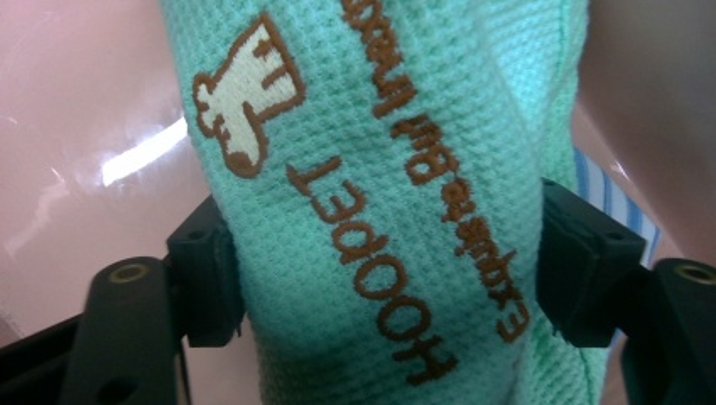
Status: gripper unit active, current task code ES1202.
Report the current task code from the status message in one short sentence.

The current task code is ES1202.

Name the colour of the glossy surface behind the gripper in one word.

Pink

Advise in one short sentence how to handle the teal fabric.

Hold it gently but securely, taking care not to snag the stitching.

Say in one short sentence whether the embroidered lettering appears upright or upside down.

The embroidered lettering appears upside down.

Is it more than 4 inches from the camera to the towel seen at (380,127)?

No

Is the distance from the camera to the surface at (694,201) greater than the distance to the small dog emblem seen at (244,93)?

Yes

